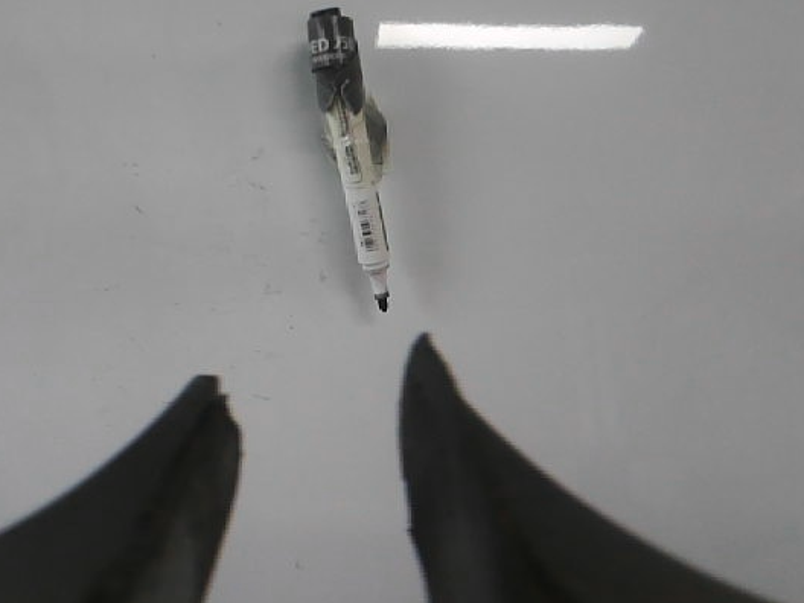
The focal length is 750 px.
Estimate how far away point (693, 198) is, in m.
0.350
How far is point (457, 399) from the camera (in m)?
0.113
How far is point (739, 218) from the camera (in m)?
0.352
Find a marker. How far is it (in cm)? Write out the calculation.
Position in the image: (357, 131)
Endpoints: (328, 10), (388, 271)
Span in the image = √((388 − 328)² + (271 − 10)²) = 268 px
True span ≈ 11.4 cm
Distance from the camera = focal length × true span ÷ span in the image = 750 × 11.4 ÷ 268 = 31.9 cm
